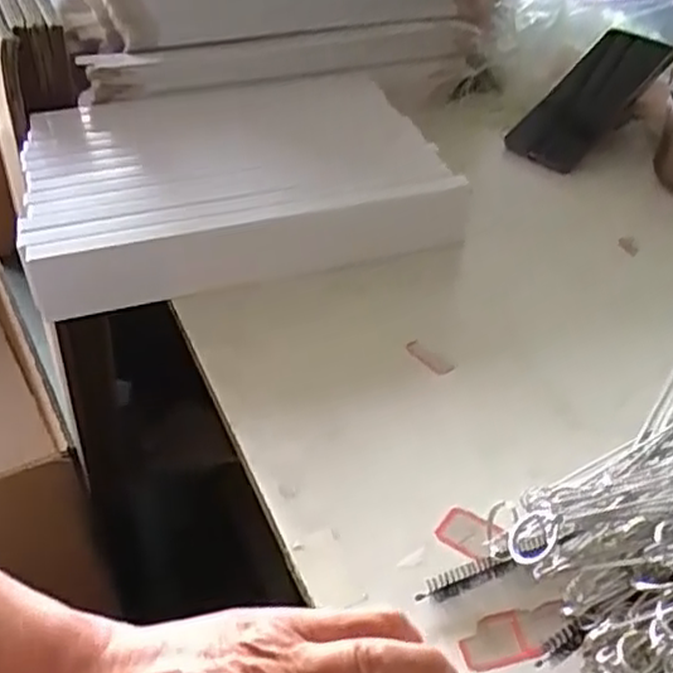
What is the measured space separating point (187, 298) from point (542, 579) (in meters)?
0.303

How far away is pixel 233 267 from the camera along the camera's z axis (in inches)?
21.23

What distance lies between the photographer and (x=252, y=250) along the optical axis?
1.756ft

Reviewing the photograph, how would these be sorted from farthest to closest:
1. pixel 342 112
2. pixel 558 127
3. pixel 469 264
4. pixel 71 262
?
pixel 342 112
pixel 558 127
pixel 469 264
pixel 71 262

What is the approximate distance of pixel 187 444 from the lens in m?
1.087

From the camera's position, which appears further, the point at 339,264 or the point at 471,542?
the point at 339,264

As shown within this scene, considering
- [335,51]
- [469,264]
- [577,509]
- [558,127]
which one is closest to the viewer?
[577,509]

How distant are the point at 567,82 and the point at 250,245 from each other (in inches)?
13.46

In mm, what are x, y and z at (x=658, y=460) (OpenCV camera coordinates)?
(154, 59, 371)

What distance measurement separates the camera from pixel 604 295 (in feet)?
1.803

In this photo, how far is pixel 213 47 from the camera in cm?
71.6

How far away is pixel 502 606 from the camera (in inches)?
14.10

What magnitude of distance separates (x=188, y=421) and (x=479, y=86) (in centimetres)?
58.5

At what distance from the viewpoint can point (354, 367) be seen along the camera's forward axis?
1.929ft

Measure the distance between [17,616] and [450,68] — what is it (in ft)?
1.955

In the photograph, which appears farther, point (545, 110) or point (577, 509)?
point (545, 110)

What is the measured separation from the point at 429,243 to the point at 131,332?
58.1 centimetres

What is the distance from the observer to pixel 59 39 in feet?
2.456

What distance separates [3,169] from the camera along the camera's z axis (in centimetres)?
176.8

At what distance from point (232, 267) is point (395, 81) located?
1.113 ft

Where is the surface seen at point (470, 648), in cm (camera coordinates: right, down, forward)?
(5.9, 13.6, 34.6)

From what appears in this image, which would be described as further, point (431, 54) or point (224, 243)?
point (431, 54)

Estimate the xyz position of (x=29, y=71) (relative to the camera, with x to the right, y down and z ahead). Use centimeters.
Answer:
(-32.0, -27.7, 80.7)
